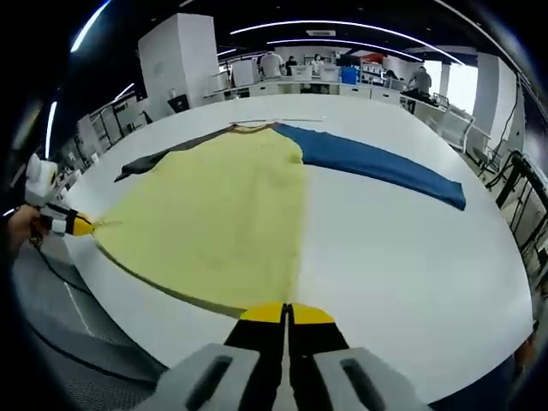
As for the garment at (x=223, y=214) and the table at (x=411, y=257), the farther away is the garment.
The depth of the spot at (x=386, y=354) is 95 mm.
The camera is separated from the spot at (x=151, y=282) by 151 mm.
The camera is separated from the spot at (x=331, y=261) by 162 mm.
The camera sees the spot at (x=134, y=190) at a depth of 294 mm.
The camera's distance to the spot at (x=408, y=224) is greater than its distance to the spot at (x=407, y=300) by 58 mm.
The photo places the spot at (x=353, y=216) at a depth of 198 mm.
